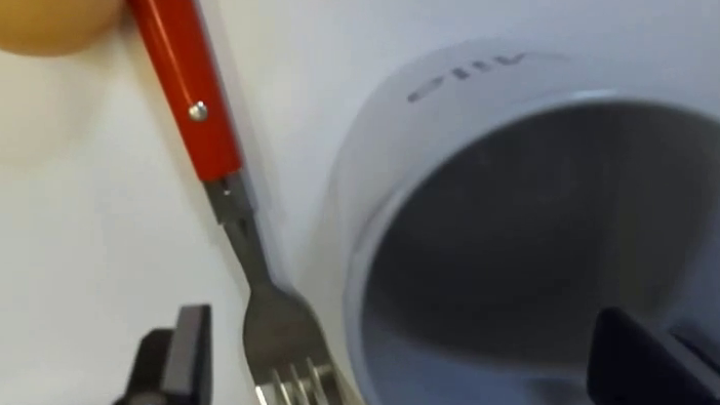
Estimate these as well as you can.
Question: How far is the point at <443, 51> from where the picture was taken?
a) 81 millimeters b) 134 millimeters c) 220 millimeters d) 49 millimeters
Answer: c) 220 millimeters

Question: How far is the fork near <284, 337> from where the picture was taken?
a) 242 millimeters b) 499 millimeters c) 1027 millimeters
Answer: a) 242 millimeters

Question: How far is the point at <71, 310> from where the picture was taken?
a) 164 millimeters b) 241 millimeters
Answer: b) 241 millimeters

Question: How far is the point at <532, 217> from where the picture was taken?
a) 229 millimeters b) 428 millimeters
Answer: a) 229 millimeters

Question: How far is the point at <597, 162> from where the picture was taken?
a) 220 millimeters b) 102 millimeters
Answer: a) 220 millimeters

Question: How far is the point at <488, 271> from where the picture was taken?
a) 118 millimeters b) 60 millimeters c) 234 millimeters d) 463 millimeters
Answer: c) 234 millimeters

